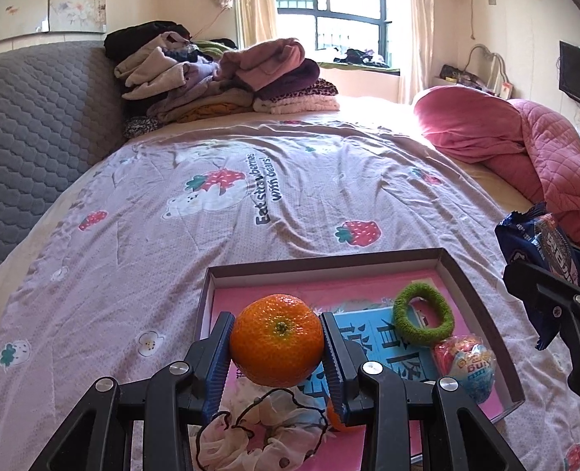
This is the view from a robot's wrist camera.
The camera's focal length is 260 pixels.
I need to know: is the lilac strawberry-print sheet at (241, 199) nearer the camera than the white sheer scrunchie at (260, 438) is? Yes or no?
no

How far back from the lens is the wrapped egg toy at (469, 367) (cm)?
15.6

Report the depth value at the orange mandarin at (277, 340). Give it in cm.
9.1

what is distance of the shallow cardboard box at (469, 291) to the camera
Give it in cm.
24.7

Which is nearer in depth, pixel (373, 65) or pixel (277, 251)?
pixel (277, 251)

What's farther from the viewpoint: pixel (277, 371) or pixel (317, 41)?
pixel (317, 41)

